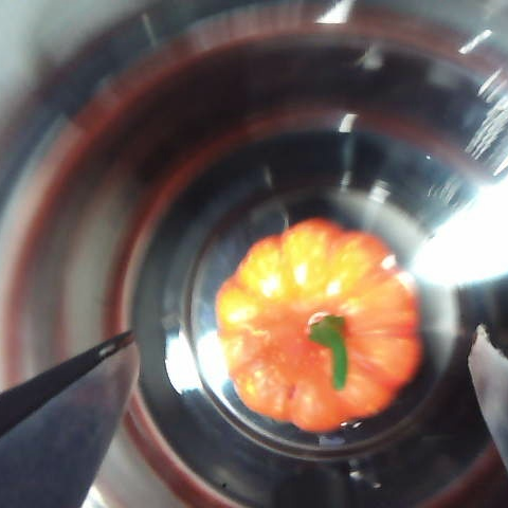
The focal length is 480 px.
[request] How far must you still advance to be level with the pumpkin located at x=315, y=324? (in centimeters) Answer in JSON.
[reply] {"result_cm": 2.5}
